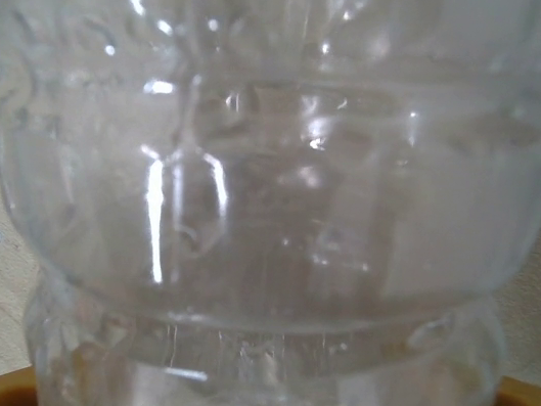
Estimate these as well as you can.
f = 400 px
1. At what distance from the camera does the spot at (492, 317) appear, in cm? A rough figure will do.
Roughly 10 centimeters.
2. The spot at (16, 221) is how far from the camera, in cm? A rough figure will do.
Somewhere near 10 centimeters.
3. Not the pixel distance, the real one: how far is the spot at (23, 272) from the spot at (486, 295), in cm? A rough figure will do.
My estimate is 11 centimeters.
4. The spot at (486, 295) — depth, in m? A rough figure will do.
Close to 0.10 meters.
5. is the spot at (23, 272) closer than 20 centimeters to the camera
yes
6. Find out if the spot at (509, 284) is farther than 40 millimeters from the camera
yes
